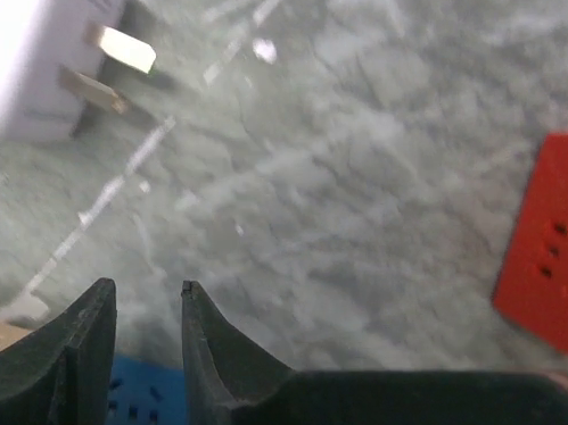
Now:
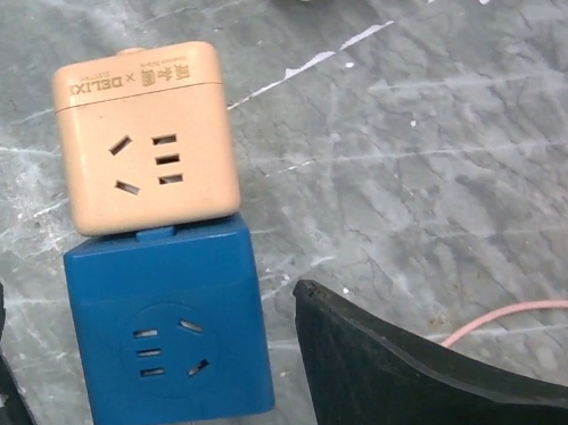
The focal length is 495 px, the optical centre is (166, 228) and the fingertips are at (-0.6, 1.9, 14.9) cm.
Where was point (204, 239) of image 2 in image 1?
out of view
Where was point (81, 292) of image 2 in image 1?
out of view
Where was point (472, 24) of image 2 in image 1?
[266, 89]
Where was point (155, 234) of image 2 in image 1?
out of view
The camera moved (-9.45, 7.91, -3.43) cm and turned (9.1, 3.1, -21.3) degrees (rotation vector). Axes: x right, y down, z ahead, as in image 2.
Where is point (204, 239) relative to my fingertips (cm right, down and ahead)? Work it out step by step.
Match in image 1: out of view, so can't triangulate
Estimated depth ≈ 14.8 cm
Right of the camera = (x - centre x) × depth / focal length = (204 - 166) × 14.8 / 495 = 1.1 cm
Down from the camera = (y - centre y) × depth / focal length = (239 - 228) × 14.8 / 495 = 0.3 cm
Offset = (right, down, depth) - fingertips = (1.1, 0.3, 14.8) - (-0.6, 1.9, 14.9) = (1.7, -1.6, -0.1) cm
If I closed now, would that point be between the fingertips? maybe
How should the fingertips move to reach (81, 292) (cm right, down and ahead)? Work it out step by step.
Match in image 1: out of view, so can't triangulate
Estimated depth ≈ 15.3 cm
Right of the camera = (x - centre x) × depth / focal length = (81 - 166) × 15.3 / 495 = -2.6 cm
Down from the camera = (y - centre y) × depth / focal length = (292 - 228) × 15.3 / 495 = 2.0 cm
Offset = (right, down, depth) - fingertips = (-2.6, 2.0, 15.3) - (-0.6, 1.9, 14.9) = (-2.0, 0.1, 0.4) cm
If I closed now, would that point be between the fingertips? maybe
